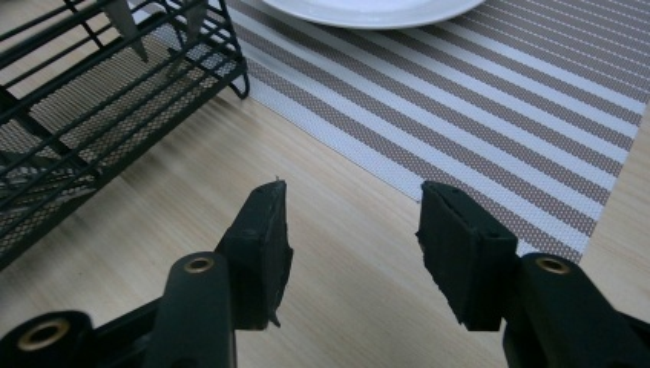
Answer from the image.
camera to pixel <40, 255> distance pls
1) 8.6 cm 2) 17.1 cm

2

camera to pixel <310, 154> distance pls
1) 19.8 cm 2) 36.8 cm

1

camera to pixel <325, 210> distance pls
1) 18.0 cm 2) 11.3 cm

1

